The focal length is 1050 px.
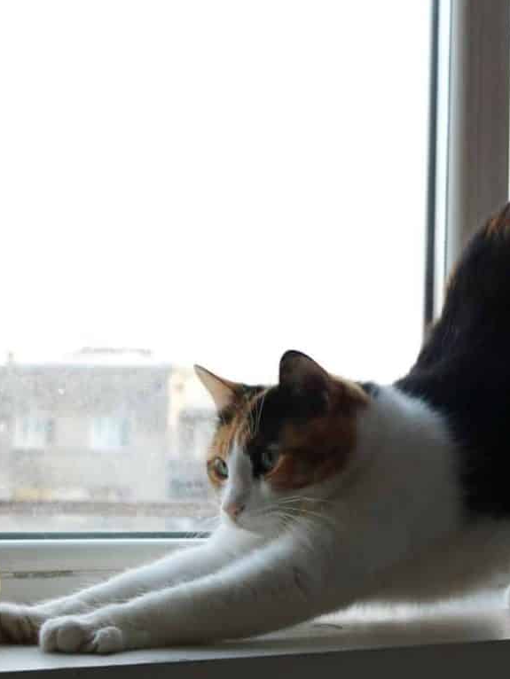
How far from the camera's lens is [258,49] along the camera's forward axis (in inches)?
54.2

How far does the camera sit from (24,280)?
123 centimetres

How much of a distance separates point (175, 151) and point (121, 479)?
415mm

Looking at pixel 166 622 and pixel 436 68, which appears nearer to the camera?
pixel 166 622

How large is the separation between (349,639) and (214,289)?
53cm

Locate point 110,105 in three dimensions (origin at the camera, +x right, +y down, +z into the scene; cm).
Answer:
(-18, -29, 129)

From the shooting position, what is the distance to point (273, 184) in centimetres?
138

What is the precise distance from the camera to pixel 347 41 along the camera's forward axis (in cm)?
145

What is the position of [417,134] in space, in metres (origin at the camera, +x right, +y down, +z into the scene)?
(0.23, -0.29, 1.48)

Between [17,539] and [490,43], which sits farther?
[490,43]

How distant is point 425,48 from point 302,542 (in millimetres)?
813

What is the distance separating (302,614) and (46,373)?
0.46 metres

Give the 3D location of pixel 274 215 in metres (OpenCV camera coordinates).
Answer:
(0.03, -0.16, 1.38)

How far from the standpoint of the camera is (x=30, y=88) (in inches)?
49.1

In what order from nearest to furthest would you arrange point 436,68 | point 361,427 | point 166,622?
point 166,622, point 361,427, point 436,68

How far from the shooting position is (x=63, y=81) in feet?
4.15

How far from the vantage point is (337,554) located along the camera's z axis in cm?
95

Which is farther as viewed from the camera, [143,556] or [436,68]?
[436,68]

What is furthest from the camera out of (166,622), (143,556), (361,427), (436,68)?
(436,68)

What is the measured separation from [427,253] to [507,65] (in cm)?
27

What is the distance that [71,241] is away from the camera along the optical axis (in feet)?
4.13

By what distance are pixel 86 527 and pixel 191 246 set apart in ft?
1.21

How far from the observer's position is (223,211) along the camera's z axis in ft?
4.41
